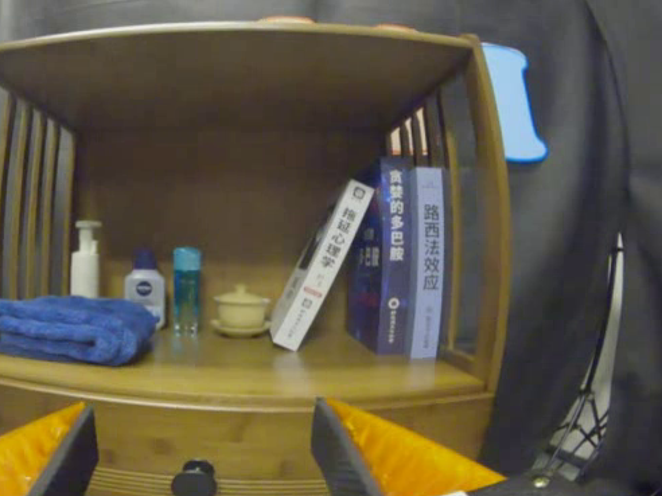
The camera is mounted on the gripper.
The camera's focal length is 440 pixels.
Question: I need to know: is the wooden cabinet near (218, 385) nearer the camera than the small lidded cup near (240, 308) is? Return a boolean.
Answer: True

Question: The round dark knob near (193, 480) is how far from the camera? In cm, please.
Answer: 30.9

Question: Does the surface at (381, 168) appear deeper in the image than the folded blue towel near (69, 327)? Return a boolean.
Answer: True

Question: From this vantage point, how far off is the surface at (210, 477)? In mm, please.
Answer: 313

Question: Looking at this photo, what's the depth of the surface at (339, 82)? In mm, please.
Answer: 526

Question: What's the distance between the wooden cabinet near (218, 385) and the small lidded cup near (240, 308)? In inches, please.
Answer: 8.6

